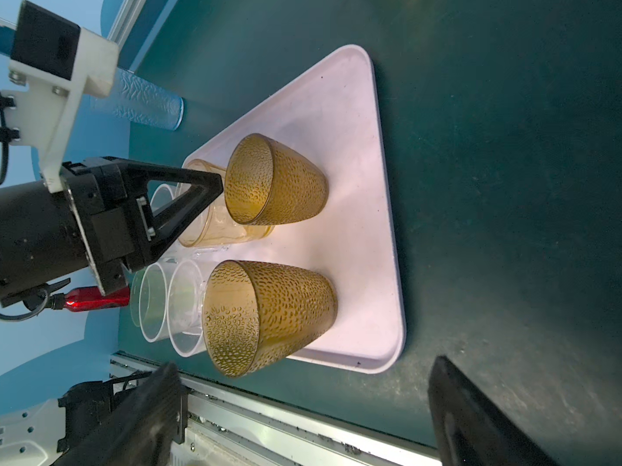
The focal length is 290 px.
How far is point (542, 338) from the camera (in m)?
0.168
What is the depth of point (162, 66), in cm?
69.9
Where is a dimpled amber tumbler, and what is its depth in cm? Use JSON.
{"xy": [270, 306], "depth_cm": 19.9}
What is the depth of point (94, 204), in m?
0.164
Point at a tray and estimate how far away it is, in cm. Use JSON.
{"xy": [319, 114], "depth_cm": 30.7}
